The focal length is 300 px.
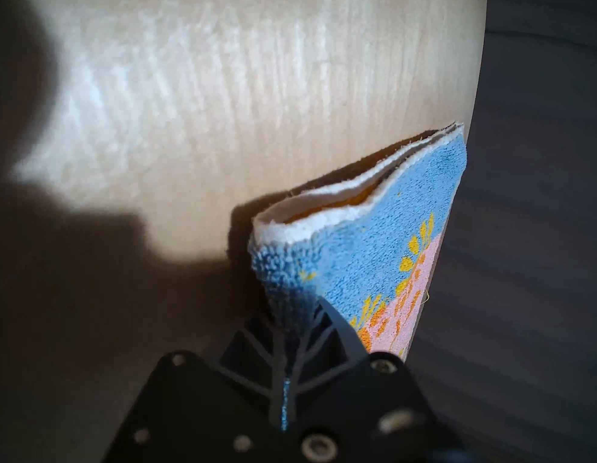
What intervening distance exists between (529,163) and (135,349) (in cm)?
94.2

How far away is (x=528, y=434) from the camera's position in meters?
0.96

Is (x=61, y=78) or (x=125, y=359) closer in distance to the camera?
(x=61, y=78)

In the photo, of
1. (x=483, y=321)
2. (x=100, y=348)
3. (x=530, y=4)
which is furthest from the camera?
(x=483, y=321)

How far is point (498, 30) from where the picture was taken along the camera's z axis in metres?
0.62

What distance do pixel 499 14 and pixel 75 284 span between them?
0.94 m

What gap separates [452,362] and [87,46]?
133.1 centimetres

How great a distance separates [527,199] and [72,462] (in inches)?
38.86

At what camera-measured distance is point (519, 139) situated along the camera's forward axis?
0.71 metres

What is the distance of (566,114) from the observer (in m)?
0.61

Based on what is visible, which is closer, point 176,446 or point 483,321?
point 176,446

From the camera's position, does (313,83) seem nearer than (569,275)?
Yes

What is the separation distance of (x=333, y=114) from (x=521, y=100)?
2.761ft

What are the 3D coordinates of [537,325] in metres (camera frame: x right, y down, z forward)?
(0.752, 0.301, 0.837)

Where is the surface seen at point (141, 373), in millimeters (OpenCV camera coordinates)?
(-42, 39, 75)

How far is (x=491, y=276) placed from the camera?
0.89 metres

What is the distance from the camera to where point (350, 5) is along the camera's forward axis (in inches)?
3.59

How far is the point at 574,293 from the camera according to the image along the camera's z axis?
73.6cm

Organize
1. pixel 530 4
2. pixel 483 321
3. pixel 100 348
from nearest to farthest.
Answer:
pixel 100 348 → pixel 530 4 → pixel 483 321

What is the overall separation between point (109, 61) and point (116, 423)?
0.09m

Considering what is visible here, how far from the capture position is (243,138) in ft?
0.25

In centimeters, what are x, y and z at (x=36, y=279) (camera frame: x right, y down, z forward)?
(-4.9, 0.9, 4.7)

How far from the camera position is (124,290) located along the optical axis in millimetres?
63
